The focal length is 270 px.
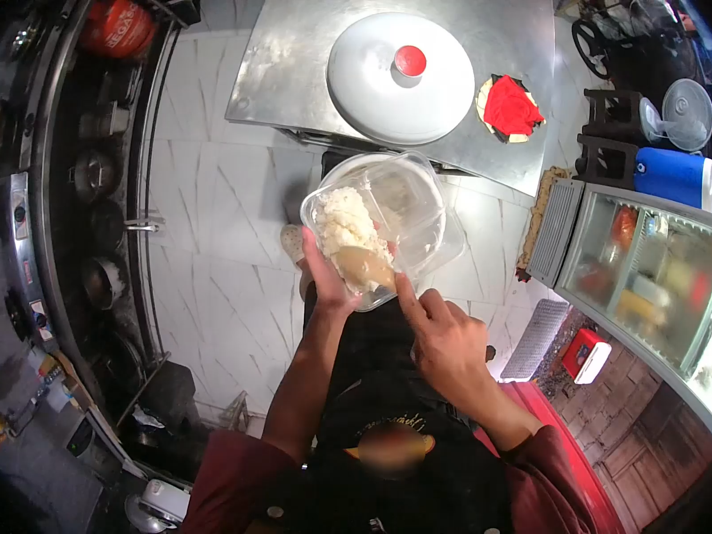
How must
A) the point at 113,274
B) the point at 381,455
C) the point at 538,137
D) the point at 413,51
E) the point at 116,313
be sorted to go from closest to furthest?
1. the point at 381,455
2. the point at 413,51
3. the point at 538,137
4. the point at 113,274
5. the point at 116,313

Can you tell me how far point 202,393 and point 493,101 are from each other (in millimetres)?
2247

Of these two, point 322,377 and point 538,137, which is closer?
point 322,377

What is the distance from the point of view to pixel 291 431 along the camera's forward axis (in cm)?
34.8

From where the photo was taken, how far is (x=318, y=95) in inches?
16.10

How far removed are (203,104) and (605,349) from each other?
3.48 metres

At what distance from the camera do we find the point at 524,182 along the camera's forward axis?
0.49 m

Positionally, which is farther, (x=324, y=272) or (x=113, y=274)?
(x=113, y=274)

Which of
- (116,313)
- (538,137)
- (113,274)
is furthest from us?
(116,313)

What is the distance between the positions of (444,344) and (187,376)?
1929 millimetres

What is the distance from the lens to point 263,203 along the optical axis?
1.24 m

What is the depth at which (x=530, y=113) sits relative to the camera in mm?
407

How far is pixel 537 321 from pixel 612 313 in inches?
30.25

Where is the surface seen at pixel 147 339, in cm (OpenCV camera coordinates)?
(-127.4, 45.7, 126.3)

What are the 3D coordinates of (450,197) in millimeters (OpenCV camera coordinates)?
(476, -349, 1284)

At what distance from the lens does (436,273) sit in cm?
140.3

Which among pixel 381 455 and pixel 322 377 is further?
pixel 322 377

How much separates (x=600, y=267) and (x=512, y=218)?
58.0cm

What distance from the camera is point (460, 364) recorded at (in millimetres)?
272

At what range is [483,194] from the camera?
1272mm

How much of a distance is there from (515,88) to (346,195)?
43.1cm

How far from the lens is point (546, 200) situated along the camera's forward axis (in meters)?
1.21

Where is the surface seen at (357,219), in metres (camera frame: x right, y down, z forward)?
(0.002, -0.066, 0.377)
